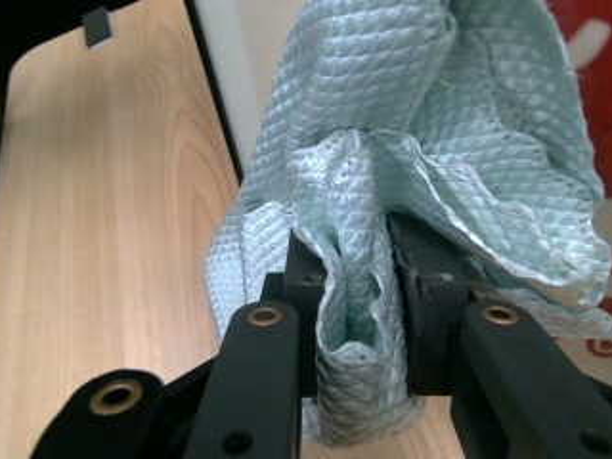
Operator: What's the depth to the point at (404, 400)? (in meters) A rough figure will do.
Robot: 0.08 m
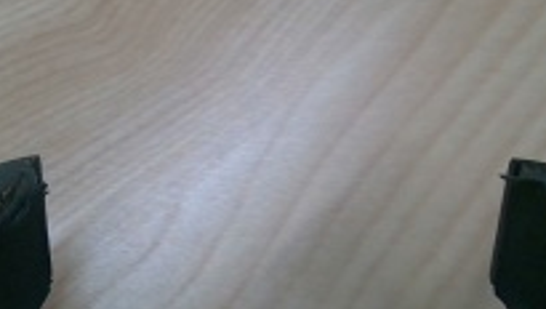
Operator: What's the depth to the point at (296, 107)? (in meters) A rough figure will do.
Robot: 0.13 m
